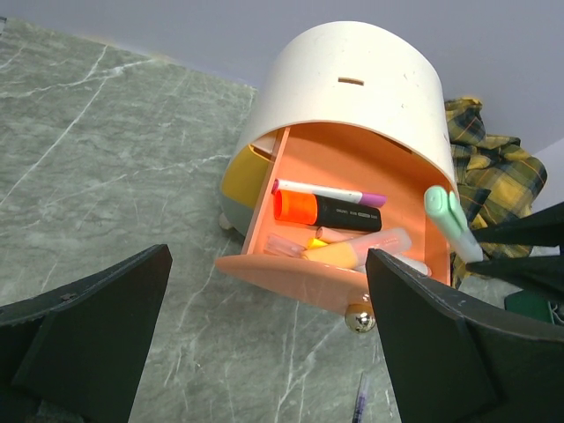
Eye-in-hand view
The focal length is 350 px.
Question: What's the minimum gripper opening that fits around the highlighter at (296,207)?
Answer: In reality, the highlighter at (296,207) is 2.4 centimeters wide.

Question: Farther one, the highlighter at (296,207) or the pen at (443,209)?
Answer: Between the highlighter at (296,207) and the pen at (443,209), the one lying at greater depth is the highlighter.

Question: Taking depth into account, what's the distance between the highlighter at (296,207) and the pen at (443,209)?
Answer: The highlighter at (296,207) and the pen at (443,209) sit about 10.8 centimeters from each other.

